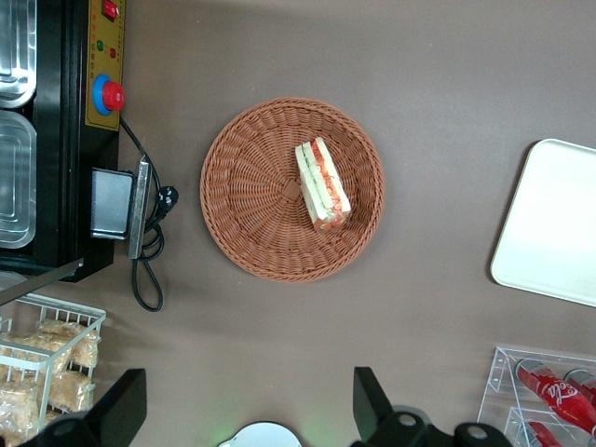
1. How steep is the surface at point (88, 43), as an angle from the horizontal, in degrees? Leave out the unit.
89
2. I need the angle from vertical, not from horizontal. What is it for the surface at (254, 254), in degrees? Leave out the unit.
48
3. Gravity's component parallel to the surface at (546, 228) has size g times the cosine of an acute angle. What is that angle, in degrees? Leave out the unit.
90
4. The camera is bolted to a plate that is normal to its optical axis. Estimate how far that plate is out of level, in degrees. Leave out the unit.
7
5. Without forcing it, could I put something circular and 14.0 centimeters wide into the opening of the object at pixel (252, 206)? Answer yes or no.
Yes.
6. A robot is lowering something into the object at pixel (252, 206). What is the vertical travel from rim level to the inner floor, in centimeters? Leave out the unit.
4.2
